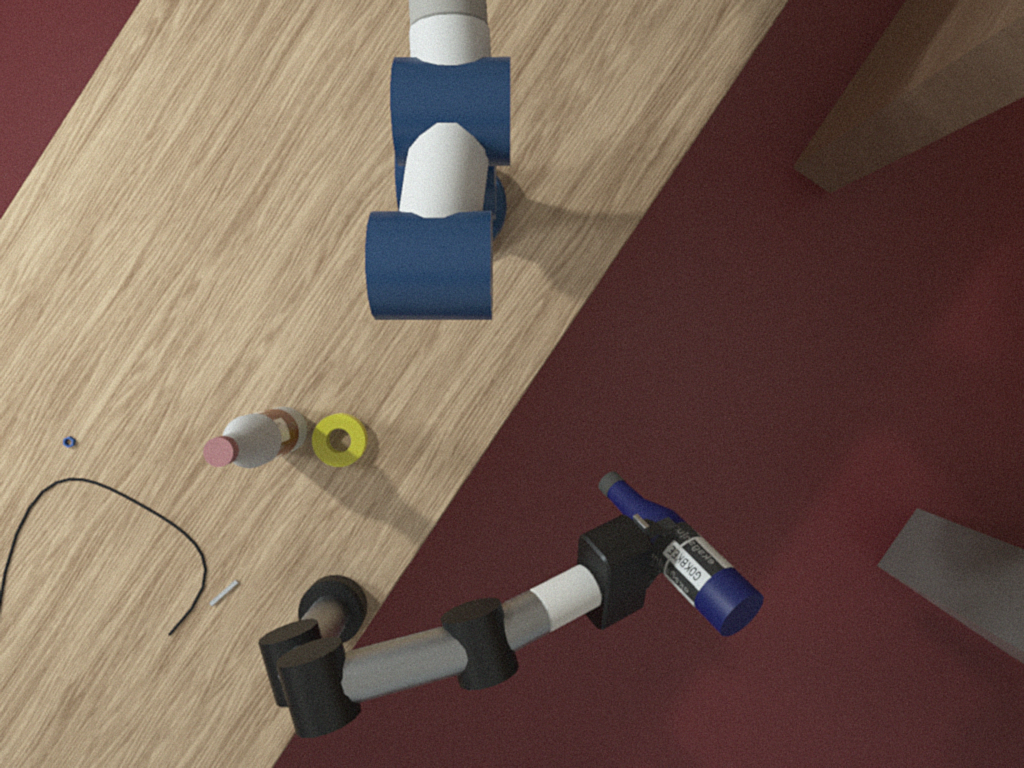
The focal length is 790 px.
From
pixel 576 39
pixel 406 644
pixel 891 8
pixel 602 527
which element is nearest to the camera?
pixel 406 644

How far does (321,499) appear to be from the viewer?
1031mm

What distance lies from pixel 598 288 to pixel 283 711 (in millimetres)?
1006

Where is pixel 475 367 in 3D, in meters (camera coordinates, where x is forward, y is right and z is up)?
(1.024, -0.047, 0.021)

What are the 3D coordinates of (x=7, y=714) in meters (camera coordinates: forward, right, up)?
(1.043, -0.663, -0.434)

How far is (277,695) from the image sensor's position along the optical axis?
825mm

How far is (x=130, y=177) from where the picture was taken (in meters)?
1.01

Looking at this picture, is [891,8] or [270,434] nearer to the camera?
[270,434]

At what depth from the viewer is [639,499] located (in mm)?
936

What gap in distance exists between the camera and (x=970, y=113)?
1124 millimetres

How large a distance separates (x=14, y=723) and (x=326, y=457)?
0.55 metres

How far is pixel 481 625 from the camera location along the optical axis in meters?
0.77

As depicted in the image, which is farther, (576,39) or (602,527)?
(576,39)

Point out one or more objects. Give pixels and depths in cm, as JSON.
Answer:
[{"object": "bottle", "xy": [257, 438], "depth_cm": 86.2}]

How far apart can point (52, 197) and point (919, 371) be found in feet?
5.25

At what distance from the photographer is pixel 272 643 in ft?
2.68

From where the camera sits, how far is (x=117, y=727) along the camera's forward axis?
104.4 centimetres

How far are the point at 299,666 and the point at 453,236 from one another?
0.41 metres
